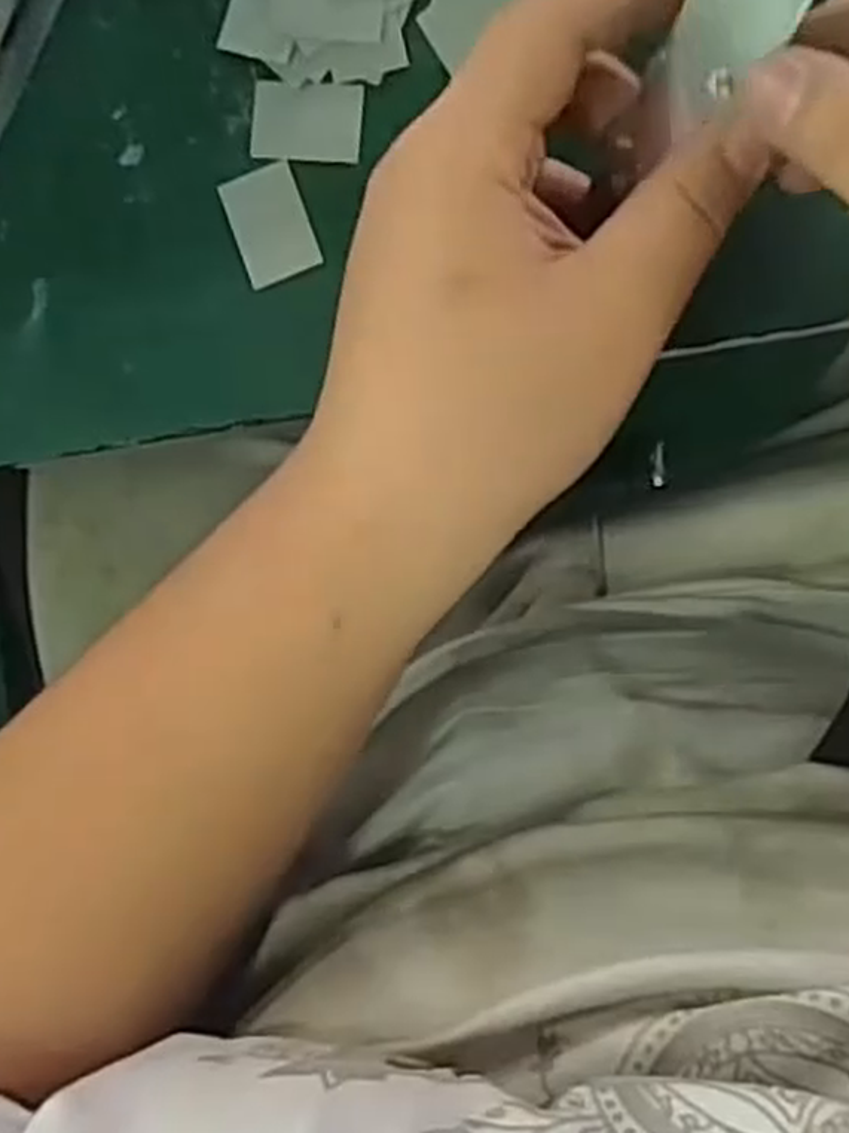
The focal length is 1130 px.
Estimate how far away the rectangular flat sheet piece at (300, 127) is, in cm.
32.7
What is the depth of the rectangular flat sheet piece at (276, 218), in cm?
33.1
